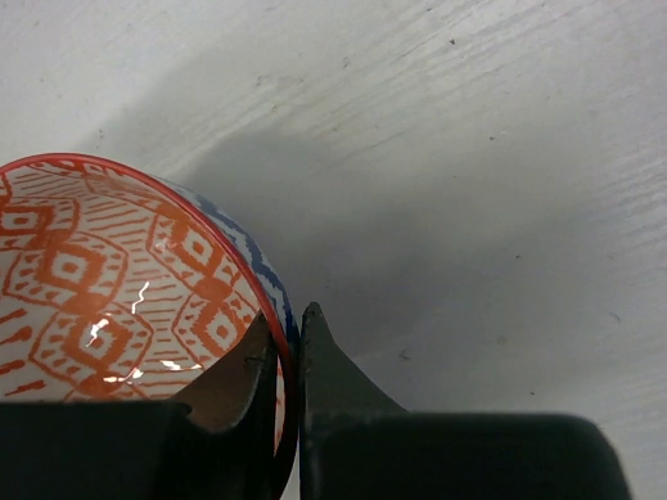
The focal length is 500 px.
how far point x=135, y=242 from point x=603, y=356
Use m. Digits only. 0.153
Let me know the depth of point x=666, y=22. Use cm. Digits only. 13.0
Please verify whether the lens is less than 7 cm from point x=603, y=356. No.
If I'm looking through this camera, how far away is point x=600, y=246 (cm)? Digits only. 14.6
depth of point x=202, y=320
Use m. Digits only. 0.170
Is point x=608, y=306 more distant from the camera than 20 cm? No.
